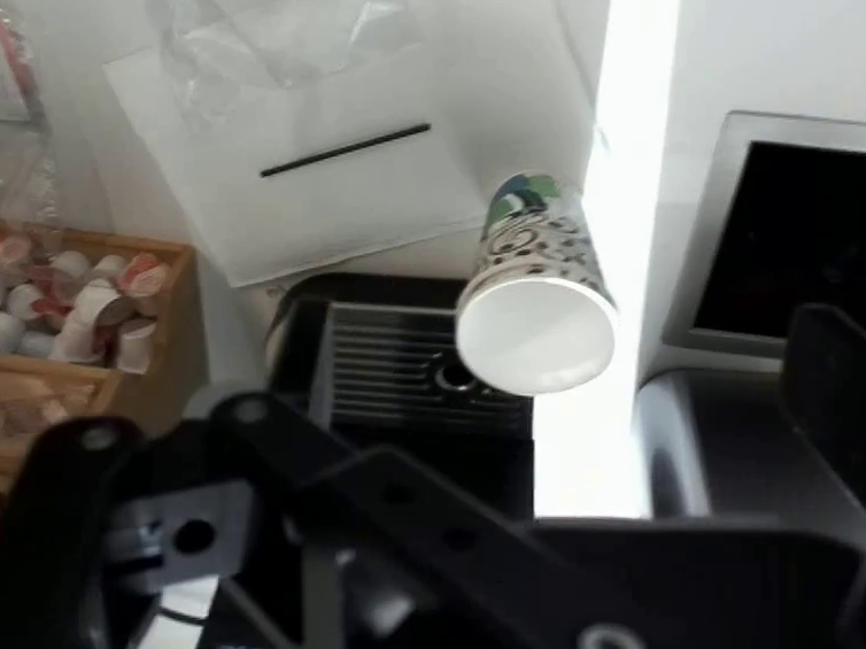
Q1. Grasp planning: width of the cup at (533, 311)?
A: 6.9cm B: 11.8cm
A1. A: 6.9cm

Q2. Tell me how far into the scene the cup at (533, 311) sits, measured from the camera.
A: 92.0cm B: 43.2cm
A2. B: 43.2cm

